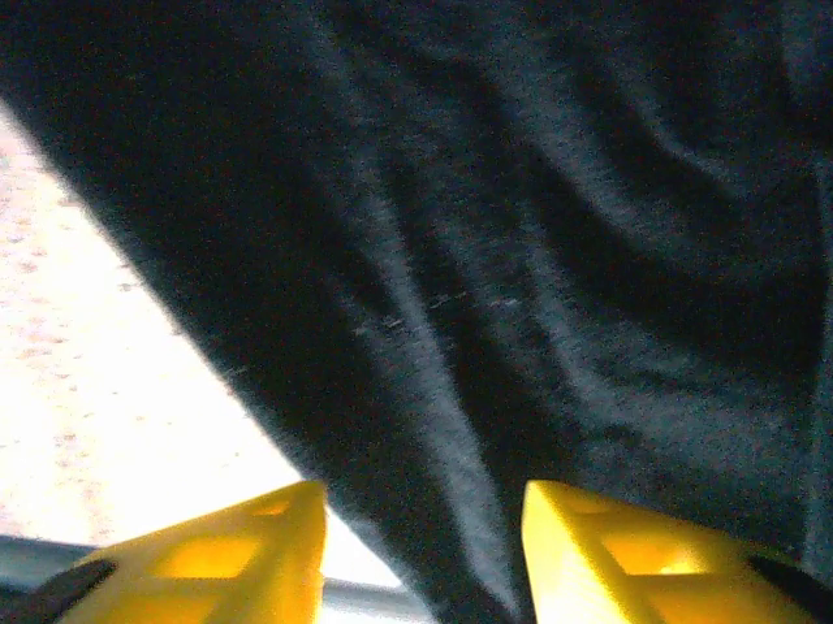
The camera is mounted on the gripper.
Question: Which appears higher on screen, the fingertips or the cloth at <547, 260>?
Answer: The cloth at <547, 260>.

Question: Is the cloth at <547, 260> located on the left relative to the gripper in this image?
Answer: No.

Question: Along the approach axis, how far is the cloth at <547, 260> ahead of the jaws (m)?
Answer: 0.008

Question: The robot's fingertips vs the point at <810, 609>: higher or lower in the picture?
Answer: Higher.

